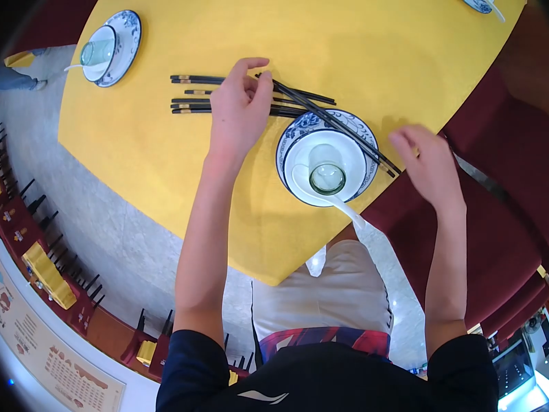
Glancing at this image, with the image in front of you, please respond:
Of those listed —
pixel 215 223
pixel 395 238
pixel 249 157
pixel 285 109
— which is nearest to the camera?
pixel 215 223

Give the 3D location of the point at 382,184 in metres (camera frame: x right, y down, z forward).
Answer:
(0.196, -0.041, 0.347)

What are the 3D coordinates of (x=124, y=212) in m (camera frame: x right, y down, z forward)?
(-1.243, 0.041, 1.411)

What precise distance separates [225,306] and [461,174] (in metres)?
2.23

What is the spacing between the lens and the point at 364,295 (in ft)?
1.54

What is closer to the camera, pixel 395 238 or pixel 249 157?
pixel 249 157

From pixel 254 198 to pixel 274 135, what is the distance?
124mm

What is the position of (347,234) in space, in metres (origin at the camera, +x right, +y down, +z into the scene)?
(0.242, 0.095, 0.670)

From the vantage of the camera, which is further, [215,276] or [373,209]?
[373,209]

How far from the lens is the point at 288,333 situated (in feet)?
1.43

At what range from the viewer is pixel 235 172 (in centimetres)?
25.6

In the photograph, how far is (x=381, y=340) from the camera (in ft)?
1.25

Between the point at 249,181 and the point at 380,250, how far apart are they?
4.518 feet

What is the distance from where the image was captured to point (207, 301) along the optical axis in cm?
28.0

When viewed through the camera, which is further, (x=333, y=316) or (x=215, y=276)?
(x=333, y=316)

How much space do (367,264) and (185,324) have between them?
19.81 inches

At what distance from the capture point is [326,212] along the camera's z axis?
388mm

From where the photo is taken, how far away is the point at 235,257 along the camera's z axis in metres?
0.48

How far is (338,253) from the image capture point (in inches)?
24.09

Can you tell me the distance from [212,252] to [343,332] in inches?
14.22

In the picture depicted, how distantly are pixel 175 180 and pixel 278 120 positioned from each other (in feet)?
0.75

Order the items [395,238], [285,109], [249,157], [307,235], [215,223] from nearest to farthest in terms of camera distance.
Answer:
1. [215,223]
2. [285,109]
3. [249,157]
4. [307,235]
5. [395,238]

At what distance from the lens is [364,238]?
135.4 cm
